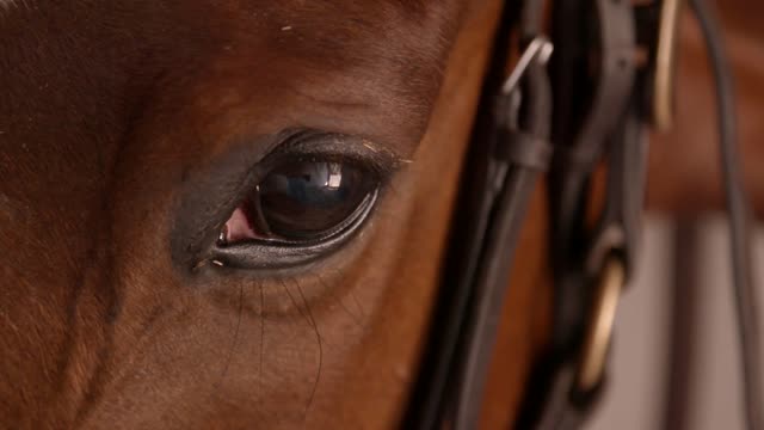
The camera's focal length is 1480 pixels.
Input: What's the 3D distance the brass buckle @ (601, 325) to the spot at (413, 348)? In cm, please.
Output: 6.5 cm
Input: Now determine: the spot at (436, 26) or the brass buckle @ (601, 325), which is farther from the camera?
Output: The brass buckle @ (601, 325)
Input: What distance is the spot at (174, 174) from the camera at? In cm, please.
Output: 36.3 cm
